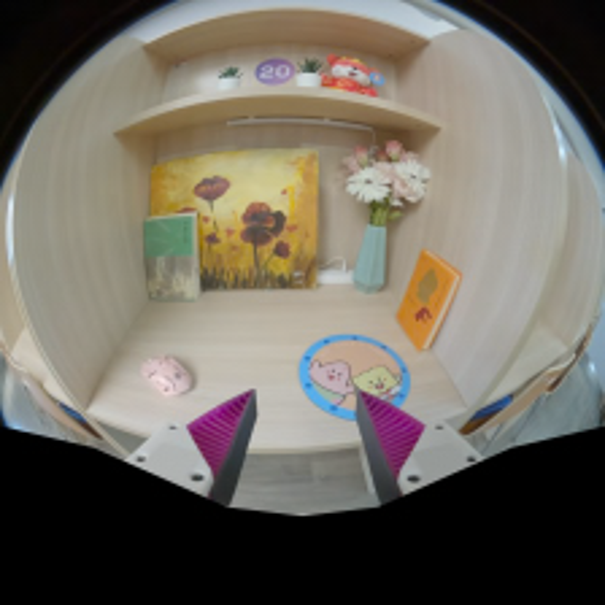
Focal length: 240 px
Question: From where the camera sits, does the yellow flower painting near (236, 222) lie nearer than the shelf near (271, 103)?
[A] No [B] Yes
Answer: A

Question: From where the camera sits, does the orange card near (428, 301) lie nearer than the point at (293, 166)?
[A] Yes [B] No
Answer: A

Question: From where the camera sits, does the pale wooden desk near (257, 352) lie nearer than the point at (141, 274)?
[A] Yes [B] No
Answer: A

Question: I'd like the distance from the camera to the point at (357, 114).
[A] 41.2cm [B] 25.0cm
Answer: A

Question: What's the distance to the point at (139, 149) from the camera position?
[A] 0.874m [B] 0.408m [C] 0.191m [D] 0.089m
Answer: B

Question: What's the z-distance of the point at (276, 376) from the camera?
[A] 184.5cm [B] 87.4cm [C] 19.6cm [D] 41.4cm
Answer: D

